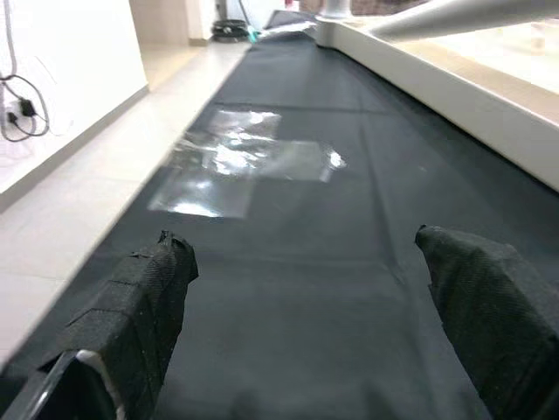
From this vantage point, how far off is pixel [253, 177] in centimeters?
23.7 centimetres
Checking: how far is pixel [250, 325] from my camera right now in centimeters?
14.7 centimetres
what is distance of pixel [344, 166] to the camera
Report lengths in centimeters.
25.3 centimetres
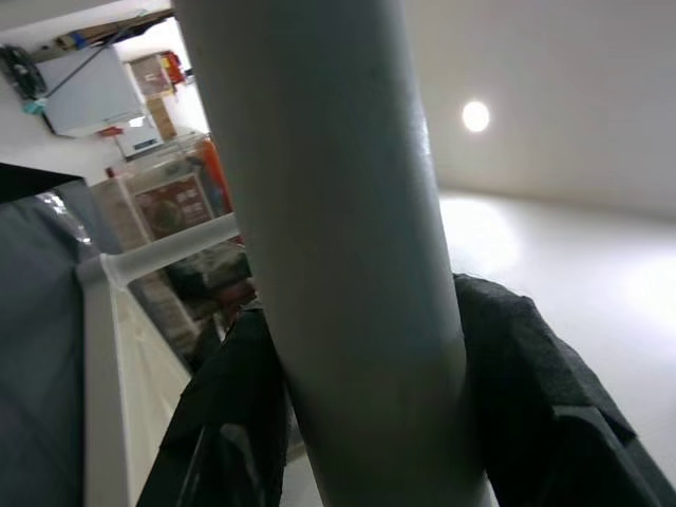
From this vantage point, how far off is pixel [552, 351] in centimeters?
6.5 centimetres
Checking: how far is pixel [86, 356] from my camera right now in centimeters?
45.3 centimetres
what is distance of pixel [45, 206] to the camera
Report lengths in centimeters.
52.3 centimetres
